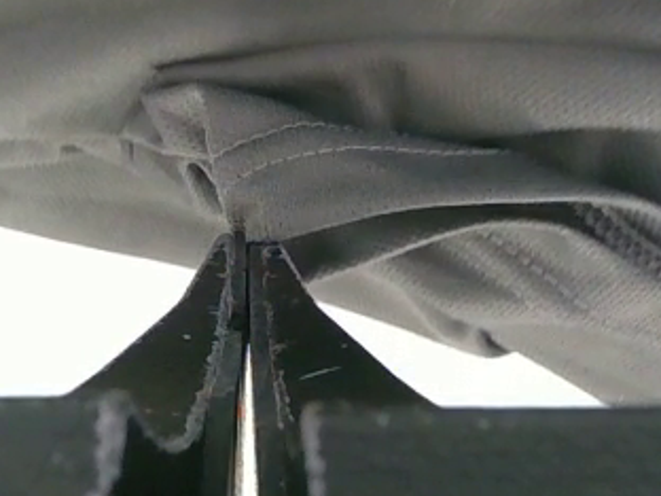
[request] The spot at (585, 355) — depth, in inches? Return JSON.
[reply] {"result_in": 7.8}
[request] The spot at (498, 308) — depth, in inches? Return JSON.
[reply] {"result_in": 7.2}
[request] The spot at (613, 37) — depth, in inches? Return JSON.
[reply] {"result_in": 5.7}
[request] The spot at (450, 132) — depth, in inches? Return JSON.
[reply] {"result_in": 6.3}
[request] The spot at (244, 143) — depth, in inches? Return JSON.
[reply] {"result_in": 6.1}
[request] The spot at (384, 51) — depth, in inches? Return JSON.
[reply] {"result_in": 5.9}
